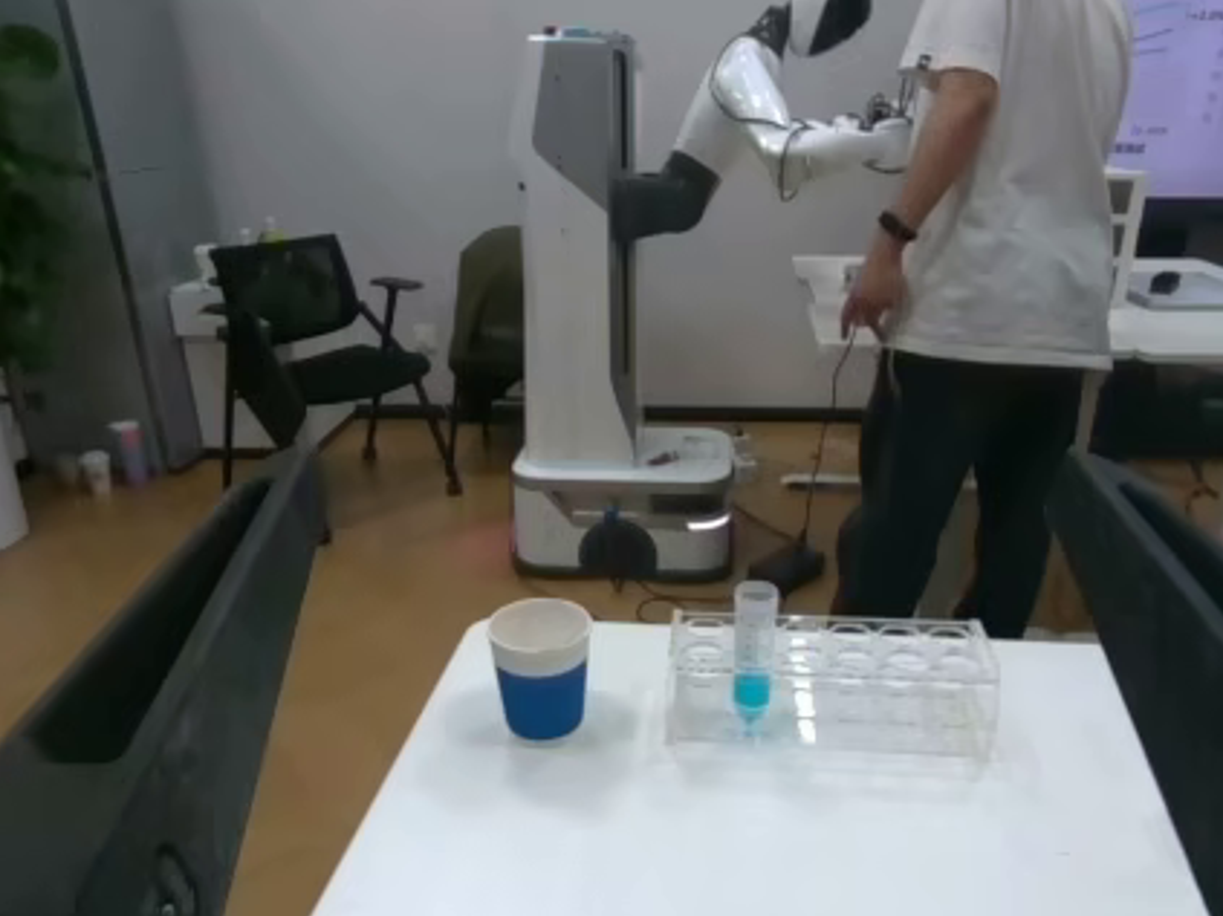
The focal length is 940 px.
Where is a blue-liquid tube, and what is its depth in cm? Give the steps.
Pixel: (756, 599)
Endpoints: (753, 724), (757, 582)
Size in pixels = √((757 - 753)² + (724 - 582)²) = 142 px
Real size ≈ 10.6 cm
Distance = focal length × real size / size in pixels = 940 × 10.6 / 142 = 70.2 cm
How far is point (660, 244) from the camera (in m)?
3.53
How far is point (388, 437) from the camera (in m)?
3.59
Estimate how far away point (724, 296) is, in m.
3.59
